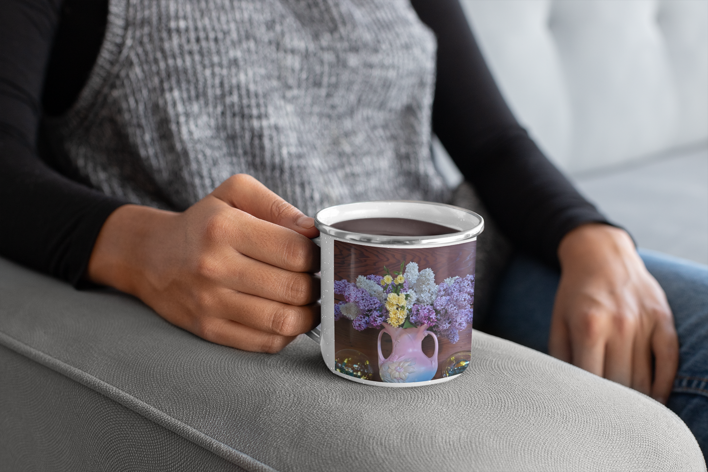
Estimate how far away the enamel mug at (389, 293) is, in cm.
39.6
